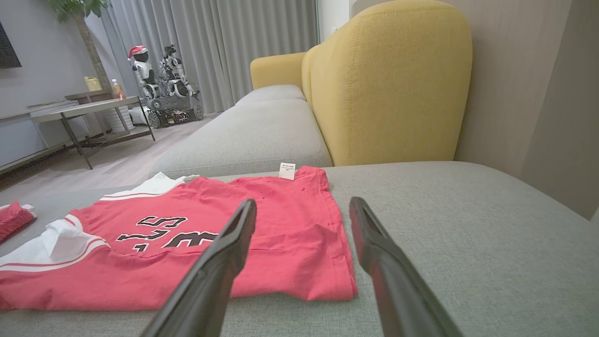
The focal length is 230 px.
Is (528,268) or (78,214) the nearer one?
(528,268)

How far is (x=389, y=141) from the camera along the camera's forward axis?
1.857 feet

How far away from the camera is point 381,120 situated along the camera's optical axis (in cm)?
54.4

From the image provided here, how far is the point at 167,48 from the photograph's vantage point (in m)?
2.976

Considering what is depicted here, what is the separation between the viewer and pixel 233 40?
10.617ft

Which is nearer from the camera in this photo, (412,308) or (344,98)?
(412,308)

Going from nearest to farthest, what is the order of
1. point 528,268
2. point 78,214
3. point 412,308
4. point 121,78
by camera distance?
1. point 412,308
2. point 528,268
3. point 78,214
4. point 121,78

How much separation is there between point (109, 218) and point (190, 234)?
167 mm

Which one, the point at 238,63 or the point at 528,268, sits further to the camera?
the point at 238,63

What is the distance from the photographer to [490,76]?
486 mm

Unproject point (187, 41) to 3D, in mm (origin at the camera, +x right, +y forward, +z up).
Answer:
(-1602, 3228, 2083)

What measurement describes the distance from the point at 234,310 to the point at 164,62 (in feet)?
12.282

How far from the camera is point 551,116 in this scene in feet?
1.289

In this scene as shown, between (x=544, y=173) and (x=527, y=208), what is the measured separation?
9.79 inches

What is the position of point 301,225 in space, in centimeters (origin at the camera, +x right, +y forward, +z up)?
(0.1, 28.0, -4.6)

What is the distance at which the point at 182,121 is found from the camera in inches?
121.98

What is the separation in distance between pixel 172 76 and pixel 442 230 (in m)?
3.692

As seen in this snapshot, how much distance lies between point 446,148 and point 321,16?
2.893 m

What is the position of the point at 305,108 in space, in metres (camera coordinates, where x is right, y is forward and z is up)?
(0.032, 1.252, 0.427)

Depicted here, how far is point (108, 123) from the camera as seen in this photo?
2.894 meters

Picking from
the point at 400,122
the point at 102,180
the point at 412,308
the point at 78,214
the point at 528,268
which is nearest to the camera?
the point at 412,308

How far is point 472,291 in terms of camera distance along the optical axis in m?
0.198

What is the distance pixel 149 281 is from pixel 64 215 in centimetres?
30.7
